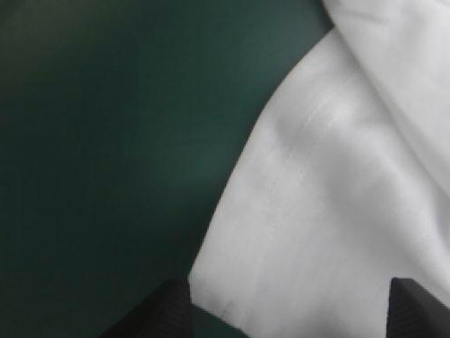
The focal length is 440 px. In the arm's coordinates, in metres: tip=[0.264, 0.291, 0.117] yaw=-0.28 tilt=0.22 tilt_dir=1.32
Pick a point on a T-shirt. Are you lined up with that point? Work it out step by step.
T-shirt: pixel (354, 225)
Going straight down, the gripper lands at: (285, 279)
Offset right in the image ≈ 0.021 m
Offset up in the image ≈ 0.020 m
Image right, in the arm's axes = (cos(yaw), sin(yaw)) = (cos(-0.28), sin(-0.28)) = (0.961, -0.276)
Image up, in the arm's axes = (-sin(yaw), cos(yaw)) = (0.276, 0.961)
Move = offset right * image right + offset up * image up = 0.021 * (0.961, -0.276) + 0.020 * (0.276, 0.961) = (0.026, 0.013) m
Target = tip + move = (0.264, 0.291) + (0.026, 0.013) = (0.290, 0.304) m
Length of the move = sqrt(0.026^2 + 0.013^2) = 0.029 m
Lined up (within 0.02 m)? 0.029 >= 0.02, so no
